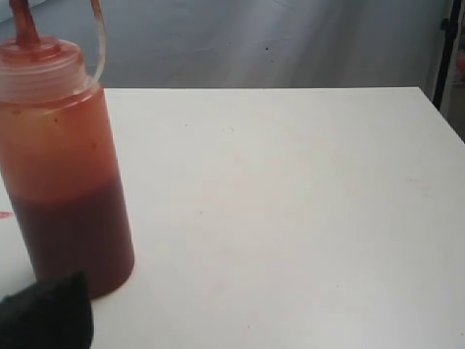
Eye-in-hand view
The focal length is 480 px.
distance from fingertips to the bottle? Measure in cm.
about 21.7 cm
